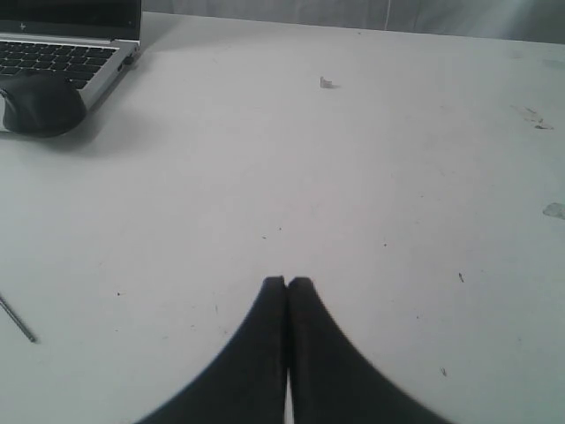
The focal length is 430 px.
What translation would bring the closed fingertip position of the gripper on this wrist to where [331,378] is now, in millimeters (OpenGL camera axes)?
(7, 2, 49)

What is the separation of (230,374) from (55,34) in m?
0.568

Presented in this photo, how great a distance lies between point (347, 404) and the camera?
0.063 m

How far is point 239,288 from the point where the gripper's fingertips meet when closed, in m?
0.164

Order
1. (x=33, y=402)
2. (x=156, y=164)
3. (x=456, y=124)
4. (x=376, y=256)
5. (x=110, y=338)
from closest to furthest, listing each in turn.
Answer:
(x=33, y=402)
(x=110, y=338)
(x=376, y=256)
(x=156, y=164)
(x=456, y=124)

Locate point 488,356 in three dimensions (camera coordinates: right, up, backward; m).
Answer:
(0.119, -0.094, -0.251)

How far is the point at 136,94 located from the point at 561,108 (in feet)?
1.553

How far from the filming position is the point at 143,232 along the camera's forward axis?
12.33 inches

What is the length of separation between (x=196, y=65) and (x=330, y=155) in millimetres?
238

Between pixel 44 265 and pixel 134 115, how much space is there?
0.200m

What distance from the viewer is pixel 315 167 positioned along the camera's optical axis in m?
0.387

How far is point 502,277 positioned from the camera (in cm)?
29.8

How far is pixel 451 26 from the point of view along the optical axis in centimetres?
68.3

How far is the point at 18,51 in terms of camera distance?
490 mm

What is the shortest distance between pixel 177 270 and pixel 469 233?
0.709ft

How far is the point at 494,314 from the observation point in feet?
0.898

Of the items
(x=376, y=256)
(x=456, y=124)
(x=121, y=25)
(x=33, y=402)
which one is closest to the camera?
(x=33, y=402)

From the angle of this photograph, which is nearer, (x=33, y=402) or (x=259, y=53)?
(x=33, y=402)

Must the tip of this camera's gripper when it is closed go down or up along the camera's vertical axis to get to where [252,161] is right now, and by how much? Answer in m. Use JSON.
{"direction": "up", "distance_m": 0.060}

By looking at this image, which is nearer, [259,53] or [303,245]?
[303,245]

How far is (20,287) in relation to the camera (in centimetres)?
27.2

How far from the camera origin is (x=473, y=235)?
1.079 feet

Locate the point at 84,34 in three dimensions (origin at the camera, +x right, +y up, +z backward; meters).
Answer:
(-0.237, 0.191, -0.529)

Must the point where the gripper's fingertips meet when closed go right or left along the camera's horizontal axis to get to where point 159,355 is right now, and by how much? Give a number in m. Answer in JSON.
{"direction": "left", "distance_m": 0.069}

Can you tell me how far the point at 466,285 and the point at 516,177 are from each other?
15.2cm

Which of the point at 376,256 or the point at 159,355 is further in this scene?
the point at 376,256

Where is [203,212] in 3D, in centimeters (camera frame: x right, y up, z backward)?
(-6.0, -1.5, -33.4)
